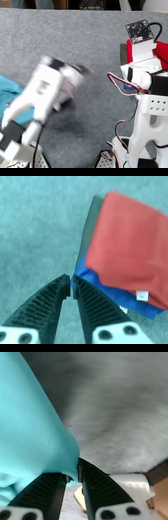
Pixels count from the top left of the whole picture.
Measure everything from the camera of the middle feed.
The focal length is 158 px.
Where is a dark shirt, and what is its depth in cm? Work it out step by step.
Pixel: (90, 228)
Endpoints: (77, 266), (99, 196)
Size in the image = sqrt((99 - 77)^2 + (266 - 196)^2) = 73 px
Physical size ≈ 13.0 cm
Depth = focal length * physical size / size in the image = 158 * 13.0 / 73 = 28.1 cm
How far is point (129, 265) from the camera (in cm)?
23.4
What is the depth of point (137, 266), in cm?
23.6
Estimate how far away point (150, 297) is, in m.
0.235
